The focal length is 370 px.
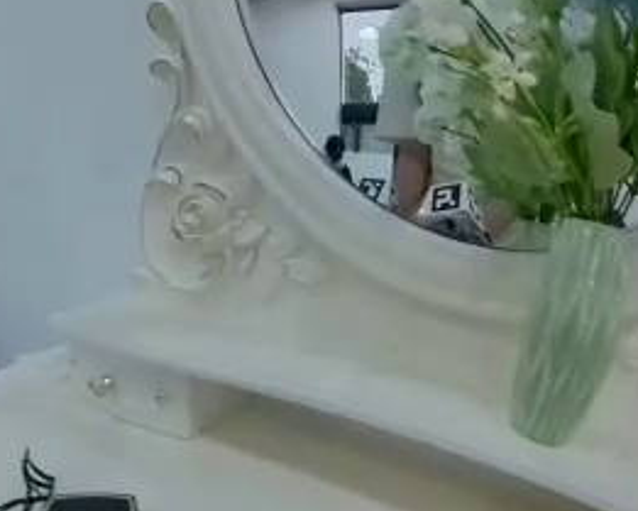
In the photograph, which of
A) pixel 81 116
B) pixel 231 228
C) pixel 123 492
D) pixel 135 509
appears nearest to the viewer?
pixel 135 509

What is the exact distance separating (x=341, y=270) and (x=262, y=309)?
0.087m

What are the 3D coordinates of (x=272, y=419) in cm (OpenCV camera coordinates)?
(-3.8, 15.9, 34.6)

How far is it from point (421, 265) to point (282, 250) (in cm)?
12.4

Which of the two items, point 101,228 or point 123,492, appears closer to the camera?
point 123,492

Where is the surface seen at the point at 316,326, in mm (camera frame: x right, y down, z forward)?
(-1, 65, 355)

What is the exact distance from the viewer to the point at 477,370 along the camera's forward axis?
305mm

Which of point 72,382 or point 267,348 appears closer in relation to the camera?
point 267,348

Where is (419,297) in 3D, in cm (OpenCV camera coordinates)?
(8.1, 3.1, 31.9)

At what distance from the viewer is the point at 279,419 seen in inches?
13.73

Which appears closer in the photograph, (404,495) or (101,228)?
(404,495)

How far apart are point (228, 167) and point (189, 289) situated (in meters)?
0.134

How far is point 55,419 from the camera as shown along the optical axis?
27.0cm

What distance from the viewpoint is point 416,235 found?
31.7cm

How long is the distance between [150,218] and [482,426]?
36.7 cm

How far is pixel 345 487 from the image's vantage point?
0.267 meters

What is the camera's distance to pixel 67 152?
49.1 centimetres

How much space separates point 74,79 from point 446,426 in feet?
1.982

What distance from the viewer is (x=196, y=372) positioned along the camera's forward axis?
253mm

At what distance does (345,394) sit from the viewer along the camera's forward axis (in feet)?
0.795

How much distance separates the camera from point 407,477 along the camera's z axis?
29.4 cm

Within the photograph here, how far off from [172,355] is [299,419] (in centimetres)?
16.2

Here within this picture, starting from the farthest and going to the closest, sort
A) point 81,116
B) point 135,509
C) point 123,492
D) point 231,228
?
point 81,116 > point 231,228 > point 123,492 > point 135,509
